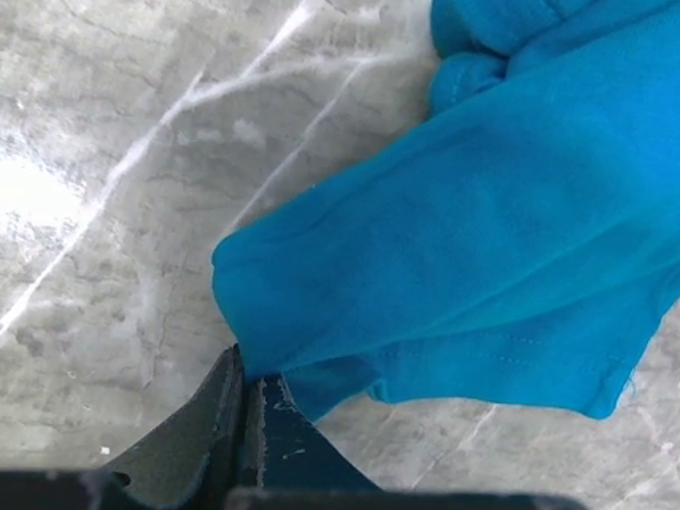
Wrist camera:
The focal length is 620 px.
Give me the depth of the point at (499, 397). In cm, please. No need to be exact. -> 19 centimeters.
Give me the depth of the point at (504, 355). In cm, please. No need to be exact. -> 19 centimeters.
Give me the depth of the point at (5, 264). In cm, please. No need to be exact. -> 15 centimeters.
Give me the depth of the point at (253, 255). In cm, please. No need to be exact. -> 15 centimeters.
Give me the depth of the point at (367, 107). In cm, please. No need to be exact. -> 16 centimeters.
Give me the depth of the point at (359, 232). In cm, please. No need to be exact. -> 15 centimeters.
